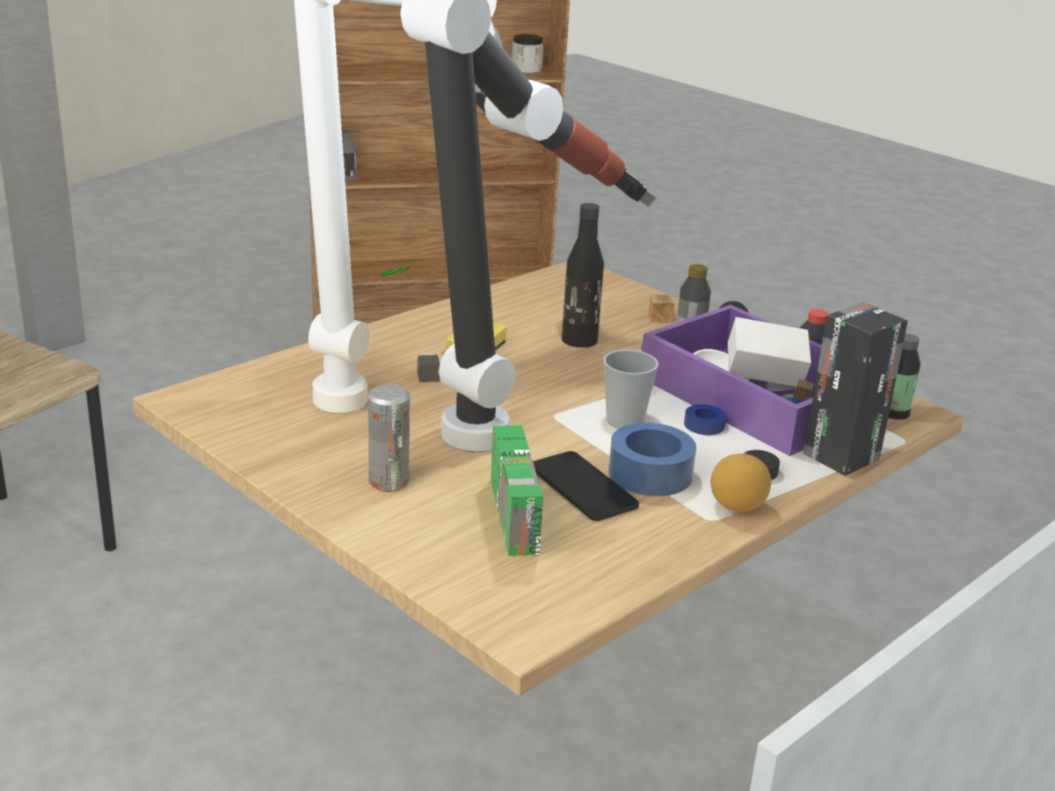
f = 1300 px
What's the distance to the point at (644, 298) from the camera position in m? ~2.31 m.
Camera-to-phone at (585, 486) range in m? ~1.71 m.
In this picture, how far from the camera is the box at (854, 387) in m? ~1.73 m.
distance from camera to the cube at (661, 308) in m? ~2.21 m.
